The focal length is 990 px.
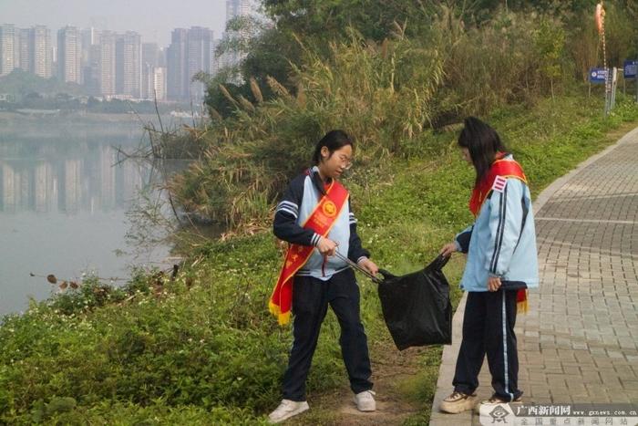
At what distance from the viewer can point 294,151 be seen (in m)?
18.8

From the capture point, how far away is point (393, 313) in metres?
5.35

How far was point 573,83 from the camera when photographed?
26531 mm

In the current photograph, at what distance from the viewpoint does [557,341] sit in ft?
21.6

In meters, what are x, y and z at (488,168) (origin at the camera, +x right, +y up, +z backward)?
(0.85, 0.22, -4.98)

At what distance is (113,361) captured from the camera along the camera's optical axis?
6652 millimetres

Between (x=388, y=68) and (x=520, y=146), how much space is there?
13.6ft

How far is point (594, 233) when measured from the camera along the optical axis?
1126 cm

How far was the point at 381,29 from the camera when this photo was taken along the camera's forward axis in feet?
104

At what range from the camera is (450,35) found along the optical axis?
23609 millimetres

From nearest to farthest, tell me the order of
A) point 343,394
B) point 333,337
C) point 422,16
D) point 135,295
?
1. point 343,394
2. point 333,337
3. point 135,295
4. point 422,16

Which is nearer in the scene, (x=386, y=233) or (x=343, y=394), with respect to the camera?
(x=343, y=394)

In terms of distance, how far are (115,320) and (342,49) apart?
568 inches

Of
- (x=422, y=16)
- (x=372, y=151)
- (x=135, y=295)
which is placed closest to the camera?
(x=135, y=295)

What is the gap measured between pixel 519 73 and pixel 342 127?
7.14m

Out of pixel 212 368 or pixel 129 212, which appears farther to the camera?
pixel 129 212

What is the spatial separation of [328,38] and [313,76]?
11868 millimetres

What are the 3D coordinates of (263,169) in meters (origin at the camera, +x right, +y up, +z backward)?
(-1.04, 0.83, -18.81)

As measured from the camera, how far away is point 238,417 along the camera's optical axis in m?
5.54

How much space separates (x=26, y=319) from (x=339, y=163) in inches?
181

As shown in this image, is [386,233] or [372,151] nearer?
[386,233]

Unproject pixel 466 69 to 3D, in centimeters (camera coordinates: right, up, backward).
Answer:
(346, 337, -2338)

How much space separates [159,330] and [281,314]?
5.31 ft
